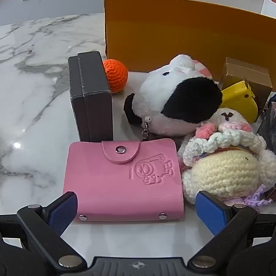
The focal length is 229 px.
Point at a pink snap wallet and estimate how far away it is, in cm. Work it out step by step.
Position in the image: (124, 181)
Edge pixels: (63, 183), (180, 179)
Size in pixels = sqrt((180 - 63)**2 + (183 - 179)**2) = 117 px
Physical size ~ 9.9 cm
Depth = focal length * physical size / size in pixels = 229 * 9.9 / 117 = 19.4 cm
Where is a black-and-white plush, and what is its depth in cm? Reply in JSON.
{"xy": [175, 99], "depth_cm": 18.4}
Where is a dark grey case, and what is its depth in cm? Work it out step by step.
Position in the image: (91, 95)
Edge pixels: (70, 100), (111, 94)
Size in pixels = sqrt((111 - 70)**2 + (100 - 94)**2) = 41 px
Physical size ~ 3.4 cm
Depth = focal length * physical size / size in pixels = 229 * 3.4 / 41 = 19.0 cm
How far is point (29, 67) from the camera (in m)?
0.334
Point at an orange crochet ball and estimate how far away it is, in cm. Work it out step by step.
Position in the image: (116, 72)
Edge pixels: (113, 59), (122, 92)
Size in pixels = sqrt((122 - 113)**2 + (92 - 59)**2) = 34 px
Physical size ~ 4.1 cm
Depth = focal length * physical size / size in pixels = 229 * 4.1 / 34 = 27.6 cm
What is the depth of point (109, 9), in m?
0.247
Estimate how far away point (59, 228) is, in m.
0.103
